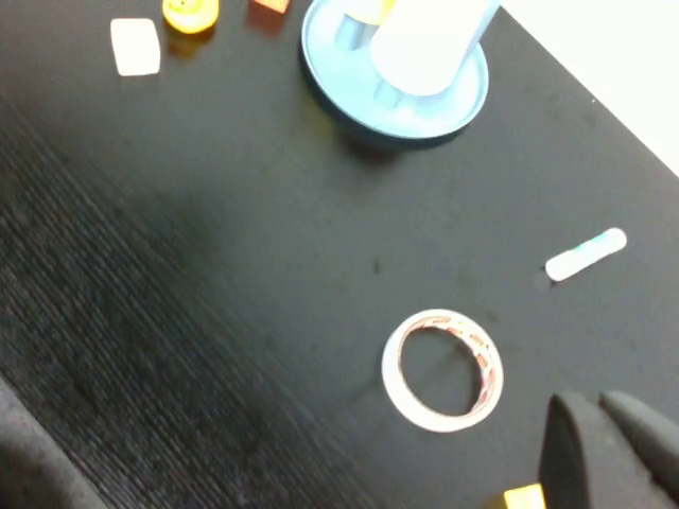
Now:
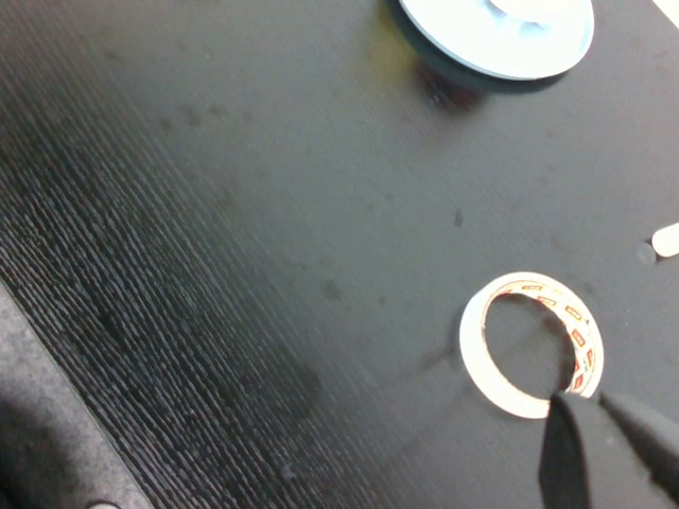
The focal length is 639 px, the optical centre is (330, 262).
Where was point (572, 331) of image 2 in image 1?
[477, 354]
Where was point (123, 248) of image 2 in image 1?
[90, 326]
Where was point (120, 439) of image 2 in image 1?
[99, 485]
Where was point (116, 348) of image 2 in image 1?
[90, 411]
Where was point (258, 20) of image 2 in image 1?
[193, 111]
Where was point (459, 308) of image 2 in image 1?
[380, 345]
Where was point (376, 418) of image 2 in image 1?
[313, 447]
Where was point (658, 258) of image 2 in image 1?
[552, 282]
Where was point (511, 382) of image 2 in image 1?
[427, 404]
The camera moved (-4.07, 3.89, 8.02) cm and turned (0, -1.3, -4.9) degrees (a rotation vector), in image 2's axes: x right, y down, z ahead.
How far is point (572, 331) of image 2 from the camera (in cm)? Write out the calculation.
In image 1: (477, 354)
Lens distortion: small
Corrected for the turn = (477, 354) rotated by (0, 1.3, 4.9) degrees = (484, 367)
Shift in x = 484 - 572 = -88 px
Pixels from centre = 484 - 330 = 154 px
Depth = (focal length × move right - pixels from centre × move ahead) / shift = (639 × (-4.07) - 154 × 8.02) / (-88) = (-2600.73 - 1235.08) / (-88) = -3835.81 / (-88) = 43.6 cm
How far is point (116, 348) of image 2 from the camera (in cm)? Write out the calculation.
In image 1: (90, 411)
Lens distortion: small
Corrected for the turn = (90, 411) rotated by (0, 1.3, 4.9) degrees = (95, 389)
Shift in y = 389 - 348 = 41 px
Pixels from centre = 389 - 262 = 127 px
Depth = (focal length × move down - pixels from centre × move ahead) / shift = (639 × 3.89 - 127 × 8.02) / 41 = (2485.71 - 1018.54) / 41 = 1467.17 / 41 = 35.8 cm
